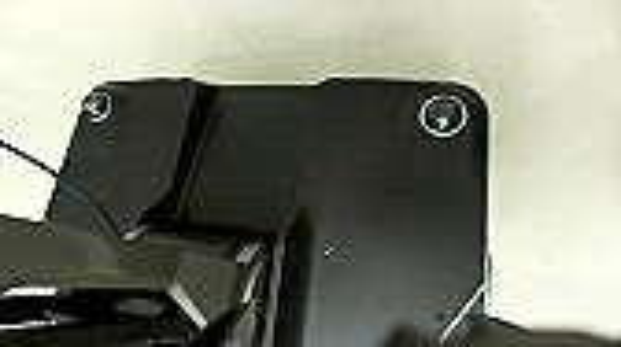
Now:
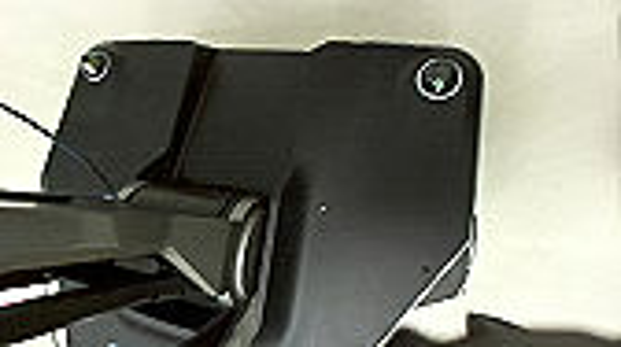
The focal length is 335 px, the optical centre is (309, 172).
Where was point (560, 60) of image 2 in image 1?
[563, 85]
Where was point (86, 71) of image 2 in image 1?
[89, 112]
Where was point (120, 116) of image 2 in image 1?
[122, 158]
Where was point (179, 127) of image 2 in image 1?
[181, 168]
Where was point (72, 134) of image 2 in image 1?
[76, 174]
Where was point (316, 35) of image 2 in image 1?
[316, 65]
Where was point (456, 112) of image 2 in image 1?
[462, 150]
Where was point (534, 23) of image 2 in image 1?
[535, 49]
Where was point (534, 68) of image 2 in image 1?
[537, 93]
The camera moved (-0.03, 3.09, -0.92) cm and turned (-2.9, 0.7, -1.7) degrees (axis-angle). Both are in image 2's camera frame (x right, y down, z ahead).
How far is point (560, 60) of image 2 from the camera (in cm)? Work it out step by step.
In image 1: (563, 85)
Lens distortion: small
Without the rotation = (563, 85) rotated by (2.9, -0.7, 1.7) degrees = (563, 75)
Parallax in y = 75 - 60 = 15 px
Pixels from centre = 75 - 172 = -97 px
Depth = (focal length * move down - pixels from centre * move ahead) / parallax = (335 * 3.09 - (-97) * (-0.92)) / 15 = (1035.15 - 89.24) / 15 = 945.91 / 15 = 63.1 cm
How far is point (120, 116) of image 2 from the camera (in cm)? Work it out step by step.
In image 1: (122, 158)
Lens distortion: small
Without the rotation = (122, 158) rotated by (2.9, -0.7, 1.7) degrees = (117, 135)
Parallax in y = 135 - 116 = 19 px
Pixels from centre = 135 - 172 = -37 px
Depth = (focal length * move down - pixels from centre * move ahead) / parallax = (335 * 3.09 - (-37) * (-0.92)) / 19 = (1035.15 - 34.04) / 19 = 1001.11 / 19 = 52.7 cm
